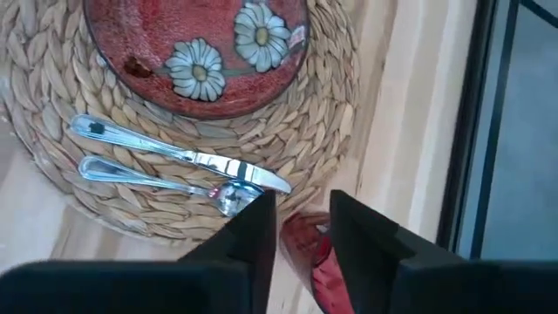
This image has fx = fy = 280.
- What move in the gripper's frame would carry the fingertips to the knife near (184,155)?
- left: 0.104m, down: 0.041m, forward: 0.167m
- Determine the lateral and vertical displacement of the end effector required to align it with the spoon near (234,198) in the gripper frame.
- left: 0.053m, down: 0.076m
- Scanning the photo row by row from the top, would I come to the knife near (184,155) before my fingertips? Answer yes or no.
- yes
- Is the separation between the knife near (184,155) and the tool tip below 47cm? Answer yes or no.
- yes
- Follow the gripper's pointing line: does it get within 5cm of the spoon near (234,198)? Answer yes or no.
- no
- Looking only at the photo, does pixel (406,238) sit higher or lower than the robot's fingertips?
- lower
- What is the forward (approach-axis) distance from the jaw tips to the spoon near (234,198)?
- roughly 0.143m
